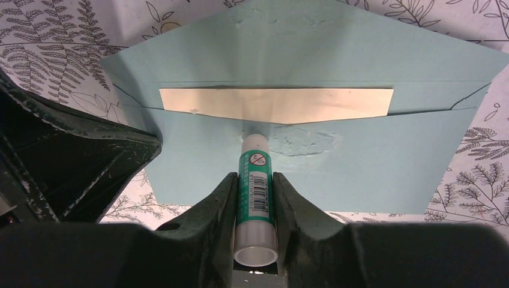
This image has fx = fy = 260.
what length is the letter at (x=276, y=103)
In centimeters, please. Round it.
14 centimetres
Where along the depth axis is the letter at (x=276, y=103), counting from the camera? In centimeters, please. Round it.
16 centimetres
Out of the green glue stick at (x=254, y=171) and the envelope at (x=372, y=156), which is closer in?
the green glue stick
